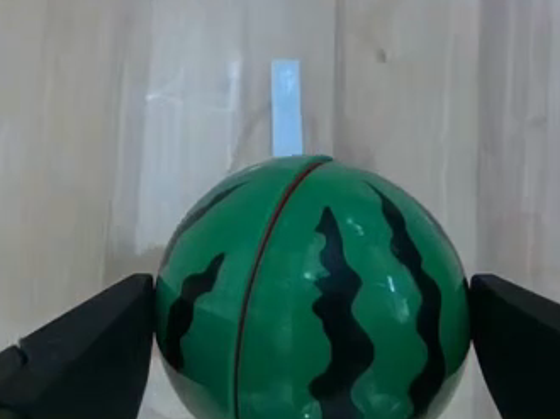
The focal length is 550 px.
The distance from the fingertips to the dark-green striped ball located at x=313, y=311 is 2.5 cm.
